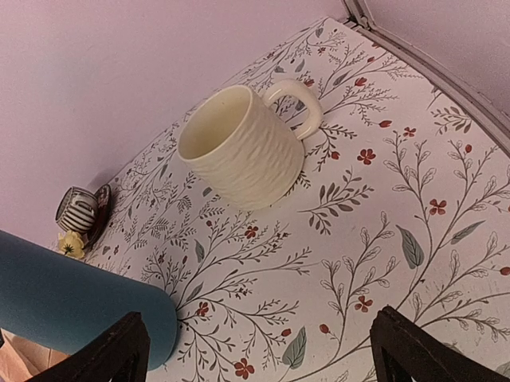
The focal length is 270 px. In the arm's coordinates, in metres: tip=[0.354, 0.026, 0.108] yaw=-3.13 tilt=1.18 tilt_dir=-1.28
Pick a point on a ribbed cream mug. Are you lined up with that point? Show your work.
Ribbed cream mug: pixel (240, 152)
Going straight down, the gripper lands at: (342, 339)
Error right in the image ≈ -0.035 m
Error up in the image ≈ 0.137 m
Image right, in the arm's axes = (cos(yaw), sin(yaw)) = (cos(-3.13), sin(-3.13)) = (-1.000, -0.012)
Image up, in the arm's axes = (-sin(yaw), cos(yaw)) = (0.012, -1.000)
Move = error right * image right + error up * image up = -0.035 * (-1.000, -0.012) + 0.137 * (0.012, -1.000) = (0.037, -0.137) m
New position = tip + move = (0.354, 0.026) + (0.037, -0.137) = (0.391, -0.111) m
Length of the move = sqrt(0.037^2 + (-0.137)^2) = 0.142 m
Lined up (within 0.02 m)? 0.142 >= 0.02, so no
